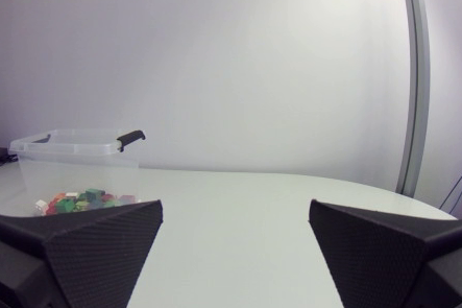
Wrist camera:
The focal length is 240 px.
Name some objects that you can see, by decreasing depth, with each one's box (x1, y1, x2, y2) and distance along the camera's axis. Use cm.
colored cube: [55, 198, 75, 213]; 36.6 cm
colored cube: [86, 189, 105, 203]; 35.9 cm
clear plastic bin: [9, 129, 144, 215]; 34.2 cm

